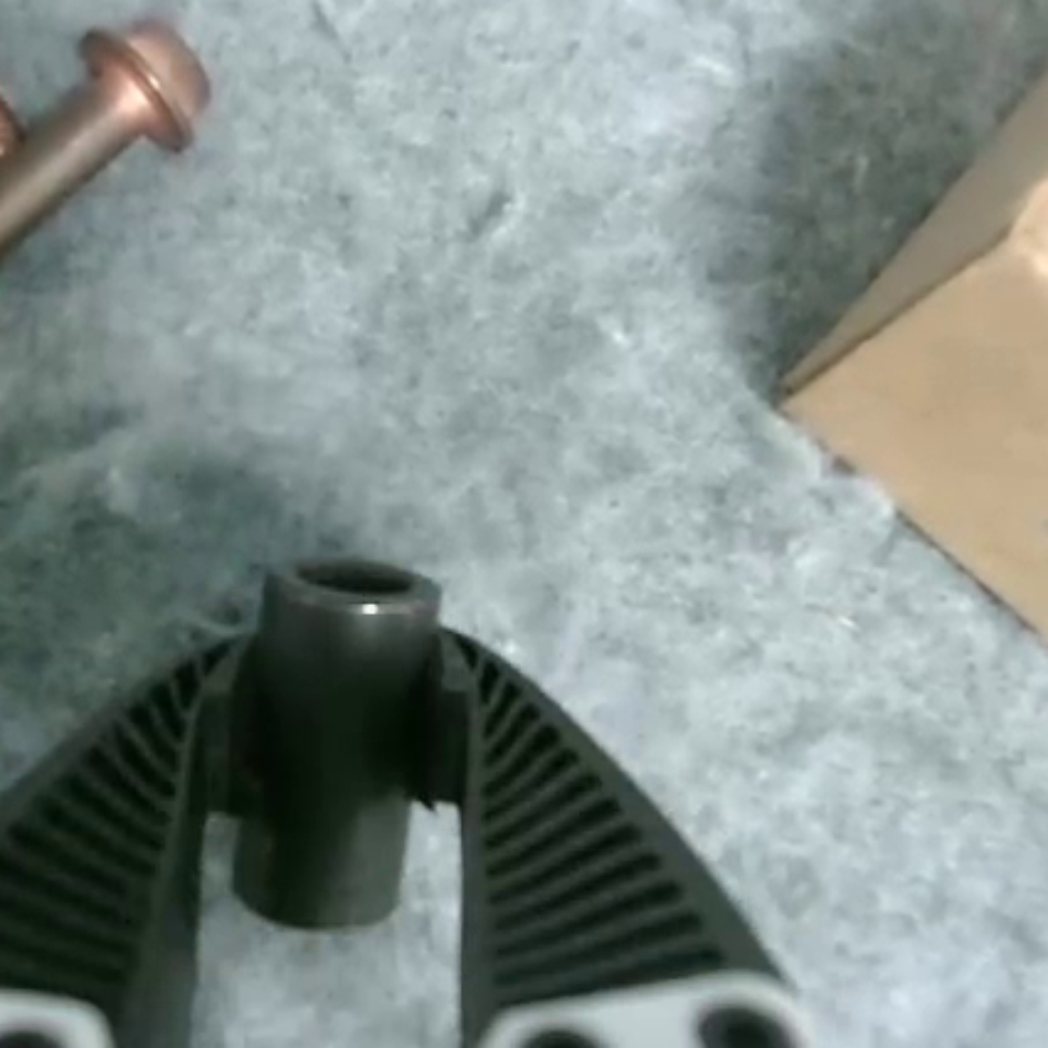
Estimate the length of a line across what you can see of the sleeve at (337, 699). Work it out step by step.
Actual size ~ 3.9 cm
Opposite edges: (337, 560), (337, 925)
Apparent size = 925 - 560 = 365 px
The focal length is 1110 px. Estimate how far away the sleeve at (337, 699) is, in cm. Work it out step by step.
Depth = focal length * actual size / apparent size = 1110 * 3.9 / 365 = 11.9 cm
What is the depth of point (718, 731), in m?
0.15
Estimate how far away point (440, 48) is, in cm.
17.8
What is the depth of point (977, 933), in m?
0.15
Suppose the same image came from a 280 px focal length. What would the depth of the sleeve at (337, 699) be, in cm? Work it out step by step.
Depth = focal length * actual size / apparent size = 280 * 3.9 / 365 = 3.0 cm
